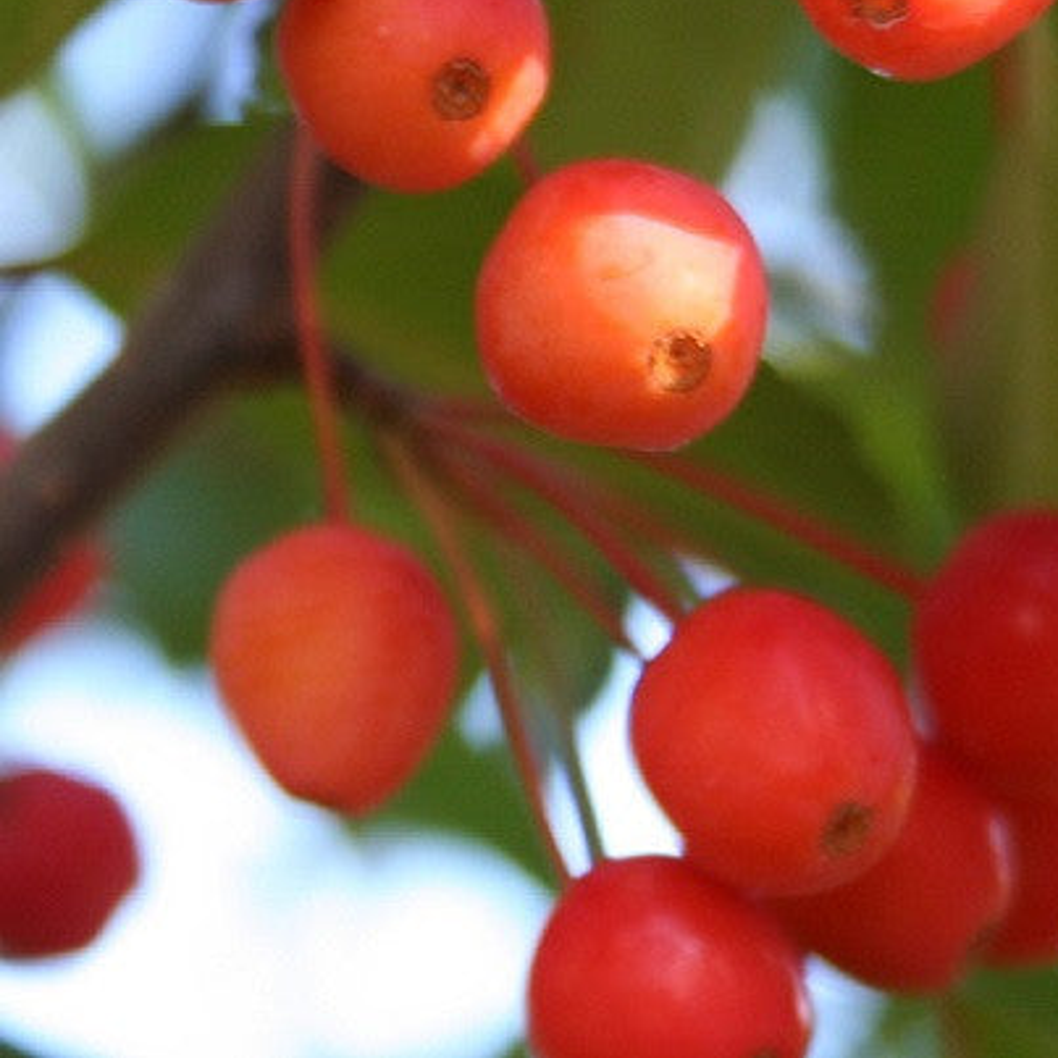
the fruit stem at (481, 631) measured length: 2.2 cm.
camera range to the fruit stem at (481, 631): 20.1 cm.
